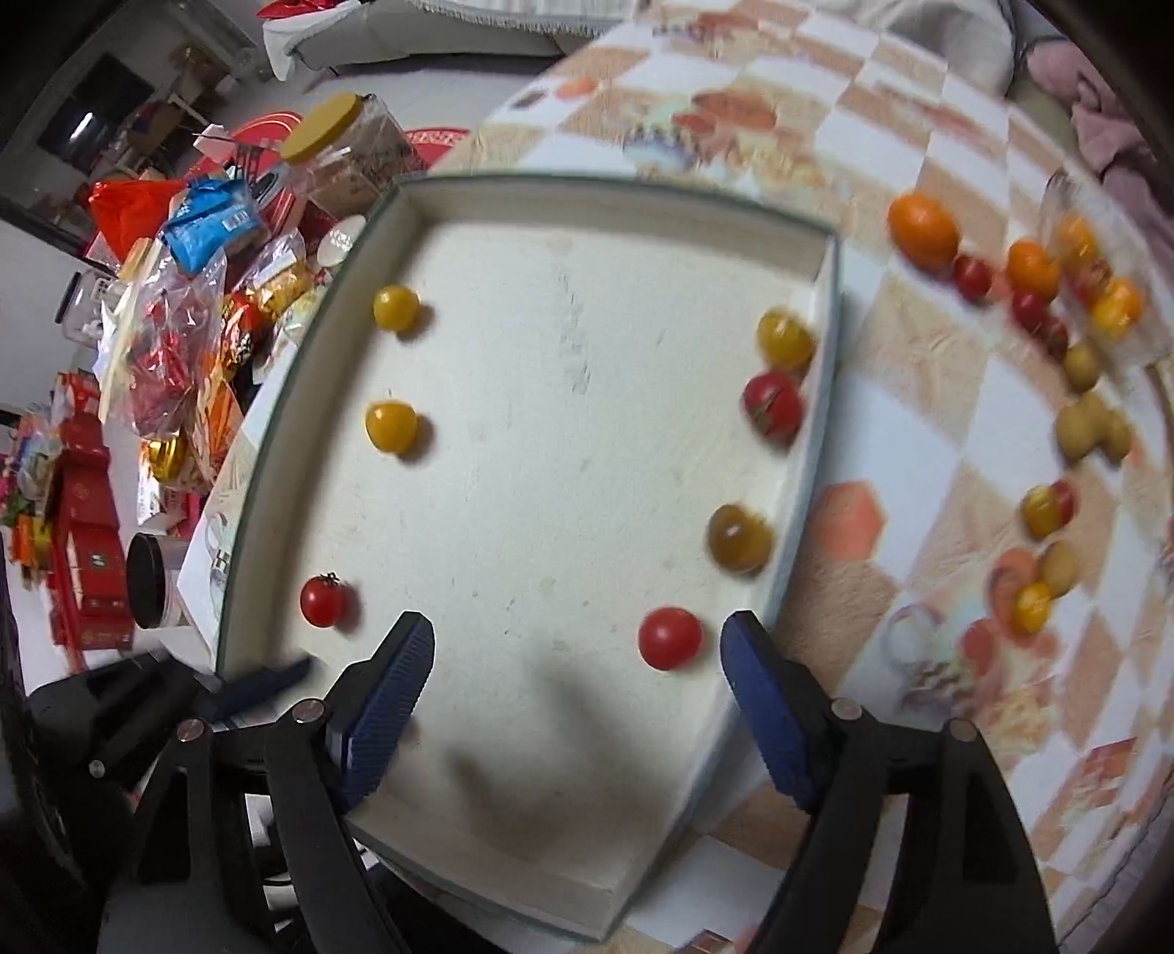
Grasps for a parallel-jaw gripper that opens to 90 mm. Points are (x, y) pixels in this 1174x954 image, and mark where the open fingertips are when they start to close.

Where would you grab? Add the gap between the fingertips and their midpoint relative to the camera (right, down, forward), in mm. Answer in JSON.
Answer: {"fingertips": [[379, 478], [426, 385]], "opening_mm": 44, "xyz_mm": [-73, -29, 178]}

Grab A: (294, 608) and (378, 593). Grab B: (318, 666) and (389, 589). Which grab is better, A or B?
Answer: A

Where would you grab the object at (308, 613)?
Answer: [[327, 552], [340, 649]]

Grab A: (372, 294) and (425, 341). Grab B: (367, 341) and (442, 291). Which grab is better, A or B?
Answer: B

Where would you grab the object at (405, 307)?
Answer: [[372, 349], [436, 281]]

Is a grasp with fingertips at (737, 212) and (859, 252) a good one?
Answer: No

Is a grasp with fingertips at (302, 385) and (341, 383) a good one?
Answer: Yes

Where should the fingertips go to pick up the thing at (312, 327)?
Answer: [[696, 396], [845, 442]]

